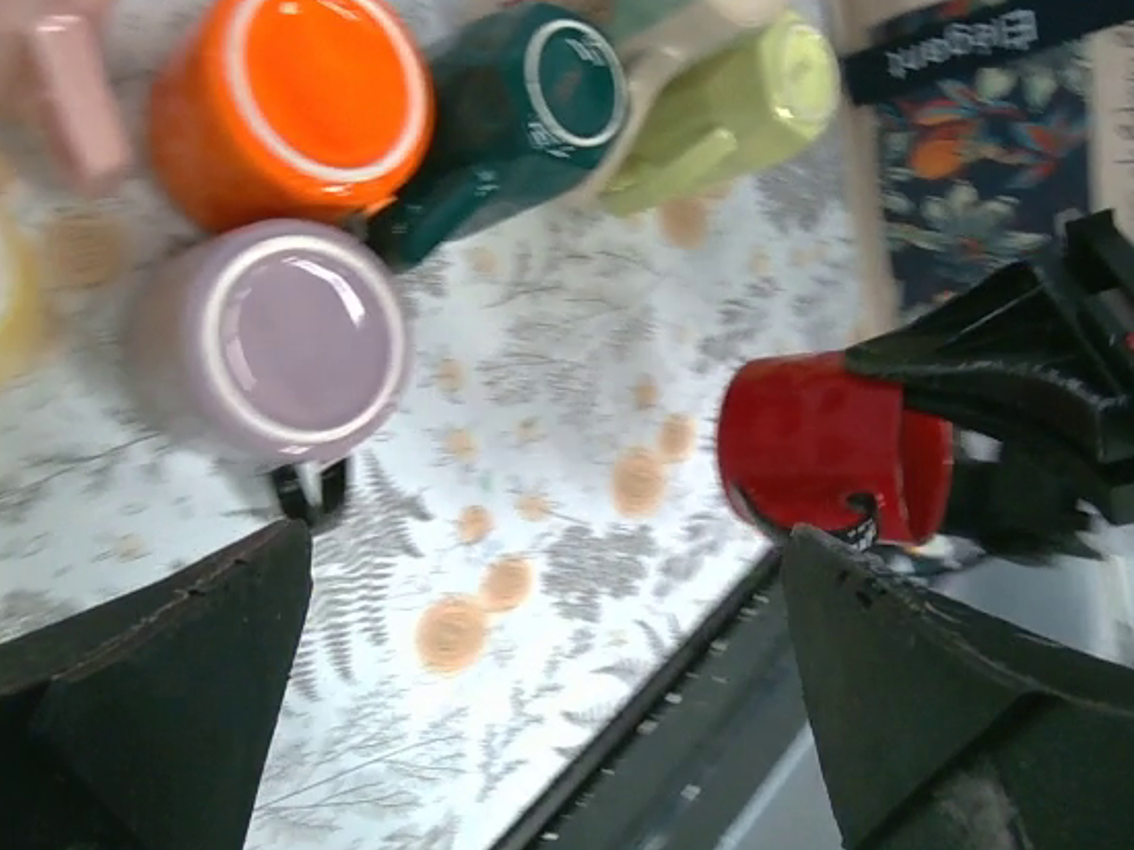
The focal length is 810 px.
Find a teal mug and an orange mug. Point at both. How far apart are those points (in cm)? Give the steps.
Teal mug: pixel (528, 79), depth ≈ 29.1 cm
Orange mug: pixel (293, 102), depth ≈ 26.9 cm
Offset across the image ≈ 8.0 cm
Depth offset = 29.1 − 26.9 = 2.2 cm
Distance = √(offset across the image² + depth offset²) = √(8.0² + 2.2²) = 8.3 cm
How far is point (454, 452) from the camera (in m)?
0.41
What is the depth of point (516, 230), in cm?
42.5
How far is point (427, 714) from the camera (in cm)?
40.2
